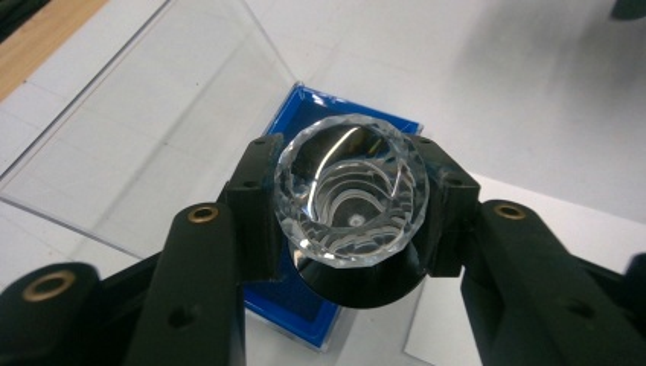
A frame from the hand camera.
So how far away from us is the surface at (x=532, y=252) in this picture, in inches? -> 2.6
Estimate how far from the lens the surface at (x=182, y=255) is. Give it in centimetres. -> 6.5
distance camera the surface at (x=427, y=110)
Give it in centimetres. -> 21.7
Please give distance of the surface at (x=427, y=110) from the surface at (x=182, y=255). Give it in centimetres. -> 19.0
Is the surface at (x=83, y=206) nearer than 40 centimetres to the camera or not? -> yes
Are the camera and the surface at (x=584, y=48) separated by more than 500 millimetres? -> no
